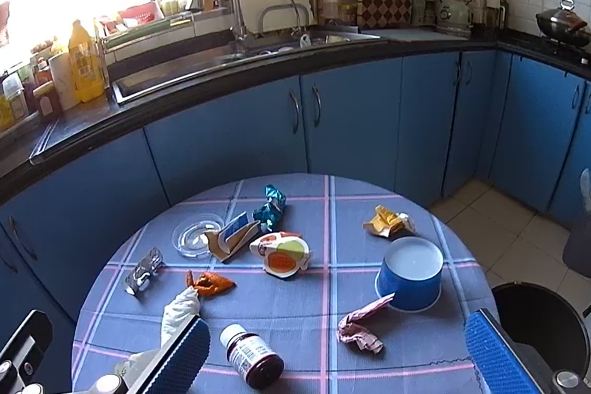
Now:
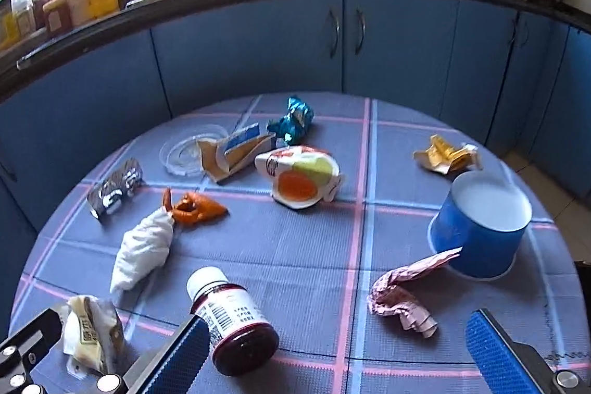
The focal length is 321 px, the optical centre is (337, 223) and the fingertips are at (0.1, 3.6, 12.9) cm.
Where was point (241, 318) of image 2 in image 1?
[260, 352]
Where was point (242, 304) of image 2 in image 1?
[259, 344]
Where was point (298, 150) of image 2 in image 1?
[278, 235]
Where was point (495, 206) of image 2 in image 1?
[417, 262]
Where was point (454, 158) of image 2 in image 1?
[393, 224]
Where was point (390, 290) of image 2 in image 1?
[348, 326]
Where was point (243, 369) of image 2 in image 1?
[264, 385]
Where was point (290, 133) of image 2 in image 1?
[270, 219]
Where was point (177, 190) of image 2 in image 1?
[193, 270]
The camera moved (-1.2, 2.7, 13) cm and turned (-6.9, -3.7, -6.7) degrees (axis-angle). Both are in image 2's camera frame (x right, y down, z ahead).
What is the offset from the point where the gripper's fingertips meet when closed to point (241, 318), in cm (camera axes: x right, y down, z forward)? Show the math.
In image 1: (260, 352)
Lens distortion: too large to triangulate
Depth ≈ 17.0 cm
Right of the camera ≈ -5.4 cm
Down from the camera ≈ 5.4 cm
From the fingertips = (right, down, depth) - fingertips = (-5.4, 5.4, 17.0) - (0.1, 3.6, 12.9) = (-5.5, 1.8, 4.1) cm
Would closing now pinch that exact spot? no
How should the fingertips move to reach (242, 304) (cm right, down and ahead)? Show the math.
In image 1: (259, 344)
Lens distortion: too large to triangulate
Depth ≈ 18.1 cm
Right of the camera ≈ -5.6 cm
Down from the camera ≈ 4.8 cm
From the fingertips = (right, down, depth) - fingertips = (-5.6, 4.8, 18.1) - (0.1, 3.6, 12.9) = (-5.7, 1.2, 5.2) cm
Would closing now pinch that exact spot? no
